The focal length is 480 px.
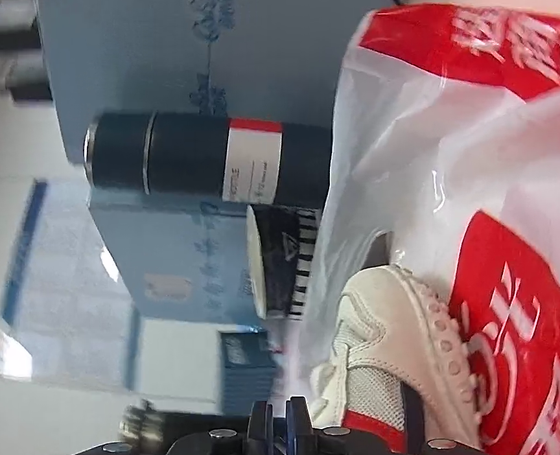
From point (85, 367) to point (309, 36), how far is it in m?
2.27

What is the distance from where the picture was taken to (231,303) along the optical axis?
0.84 meters

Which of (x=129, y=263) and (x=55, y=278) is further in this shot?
(x=55, y=278)

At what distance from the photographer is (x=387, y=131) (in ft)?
0.85

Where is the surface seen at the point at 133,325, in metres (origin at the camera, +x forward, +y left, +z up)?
(2.360, 0.752, -0.486)

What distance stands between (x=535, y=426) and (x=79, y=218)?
2.78 meters

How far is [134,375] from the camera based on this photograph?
222.7 centimetres

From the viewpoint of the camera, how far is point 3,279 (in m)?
2.38

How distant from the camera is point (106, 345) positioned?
228.8 cm

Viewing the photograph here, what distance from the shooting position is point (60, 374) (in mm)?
2171

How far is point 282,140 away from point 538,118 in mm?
237

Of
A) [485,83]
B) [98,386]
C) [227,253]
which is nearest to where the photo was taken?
[485,83]

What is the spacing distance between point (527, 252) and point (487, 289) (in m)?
0.03

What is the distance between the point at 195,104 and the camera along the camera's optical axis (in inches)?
15.92

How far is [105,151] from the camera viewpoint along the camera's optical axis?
0.34 metres

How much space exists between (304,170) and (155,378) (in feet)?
6.97

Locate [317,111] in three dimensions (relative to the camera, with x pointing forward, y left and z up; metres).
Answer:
(0.411, -0.032, 0.101)

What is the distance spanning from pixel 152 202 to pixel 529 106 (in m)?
0.46

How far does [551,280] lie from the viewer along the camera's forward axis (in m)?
0.14

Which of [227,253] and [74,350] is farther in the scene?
[74,350]

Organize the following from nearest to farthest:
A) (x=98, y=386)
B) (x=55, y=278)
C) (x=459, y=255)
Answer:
(x=459, y=255), (x=98, y=386), (x=55, y=278)

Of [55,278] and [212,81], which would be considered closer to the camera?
[212,81]

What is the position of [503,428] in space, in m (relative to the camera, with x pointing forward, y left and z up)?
(0.164, -0.089, -0.076)
